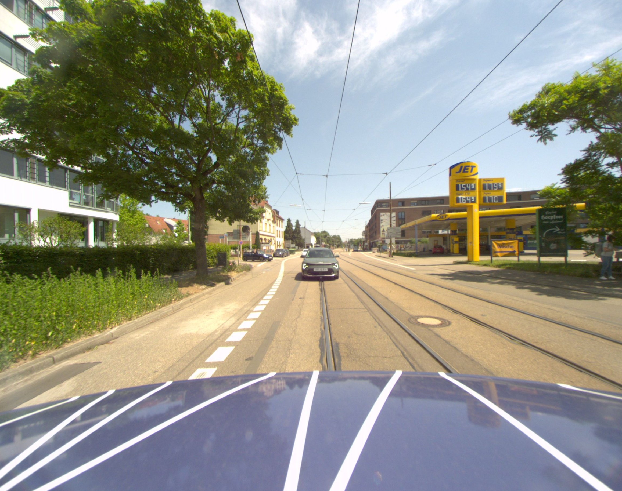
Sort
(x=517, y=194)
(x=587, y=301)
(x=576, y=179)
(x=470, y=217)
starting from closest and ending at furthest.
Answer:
1. (x=587, y=301)
2. (x=576, y=179)
3. (x=470, y=217)
4. (x=517, y=194)

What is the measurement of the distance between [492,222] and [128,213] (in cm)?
4989

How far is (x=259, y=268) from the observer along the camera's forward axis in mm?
20991

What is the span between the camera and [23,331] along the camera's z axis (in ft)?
11.6

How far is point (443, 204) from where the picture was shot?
76920 millimetres

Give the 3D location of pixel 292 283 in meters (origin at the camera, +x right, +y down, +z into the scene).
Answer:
(-0.86, 1.80, 11.66)

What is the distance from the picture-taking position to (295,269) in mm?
18781

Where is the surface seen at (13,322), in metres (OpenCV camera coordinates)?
(-4.24, 1.11, 3.58)

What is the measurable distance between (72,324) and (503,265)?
20377 millimetres

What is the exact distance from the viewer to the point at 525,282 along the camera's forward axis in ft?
33.9

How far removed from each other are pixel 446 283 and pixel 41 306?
12.3 meters

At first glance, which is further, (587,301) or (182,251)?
(182,251)

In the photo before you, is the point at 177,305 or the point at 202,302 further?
the point at 202,302

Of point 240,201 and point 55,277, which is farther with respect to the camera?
point 240,201

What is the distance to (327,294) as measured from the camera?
8650 mm

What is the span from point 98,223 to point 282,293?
19.5 metres

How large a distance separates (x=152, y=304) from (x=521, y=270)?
57.3 feet

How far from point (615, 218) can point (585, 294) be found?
29.3 feet

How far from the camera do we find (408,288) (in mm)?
9587

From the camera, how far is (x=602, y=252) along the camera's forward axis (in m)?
9.41

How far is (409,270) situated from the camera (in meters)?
16.3

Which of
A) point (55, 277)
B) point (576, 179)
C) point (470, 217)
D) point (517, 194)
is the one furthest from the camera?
point (517, 194)

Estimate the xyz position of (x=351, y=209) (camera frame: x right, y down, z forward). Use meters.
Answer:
(4.16, -3.56, 24.64)
